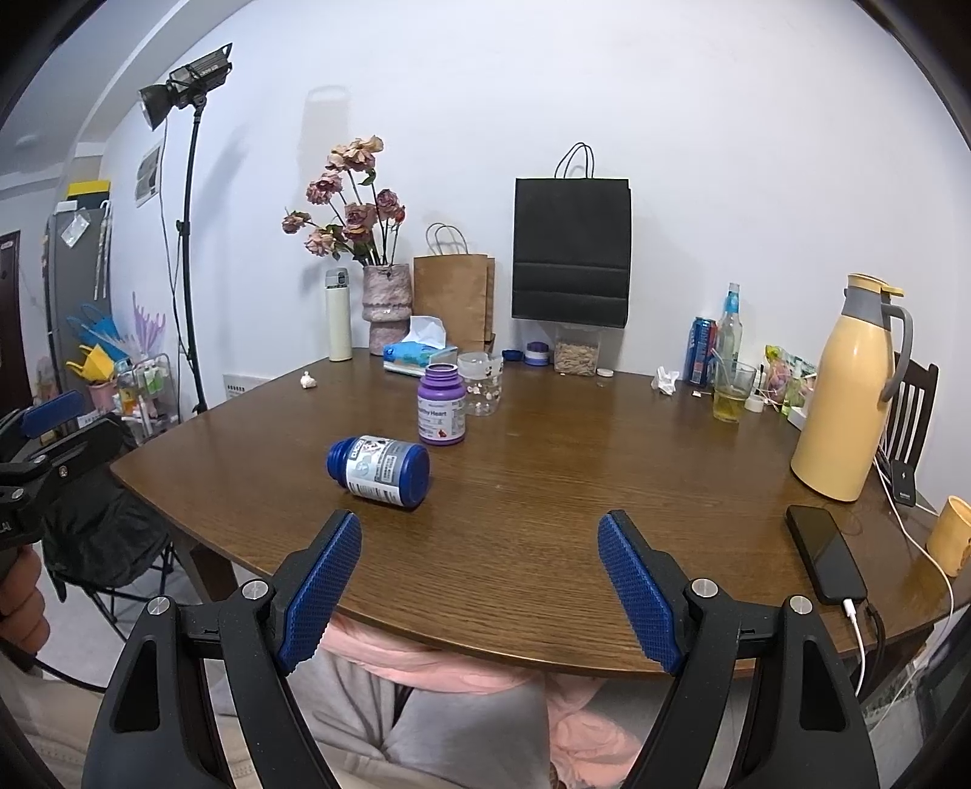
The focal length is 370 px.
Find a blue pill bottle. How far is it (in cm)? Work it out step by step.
Location: (380, 470)
Endpoints: (372, 501), (383, 437)
Span in pixels = sqrt((383 - 372)^2 + (501 - 437)^2) = 65 px
Physical span: about 6.4 cm
Distance = focal length * physical span / span in pixels = 370 * 6.4 / 65 = 36.4 cm
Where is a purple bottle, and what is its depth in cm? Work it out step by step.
Location: (442, 405)
Endpoints: (417, 404), (465, 404)
Span in pixels = 465 - 417 = 48 px
Physical span: about 6.2 cm
Distance = focal length * physical span / span in pixels = 370 * 6.2 / 48 = 47.8 cm
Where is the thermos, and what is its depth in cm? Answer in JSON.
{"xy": [339, 316], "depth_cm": 85.5}
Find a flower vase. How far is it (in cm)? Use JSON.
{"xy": [386, 300], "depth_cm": 87.6}
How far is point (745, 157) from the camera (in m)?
0.575
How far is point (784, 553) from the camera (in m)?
0.265
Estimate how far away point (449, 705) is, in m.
0.286
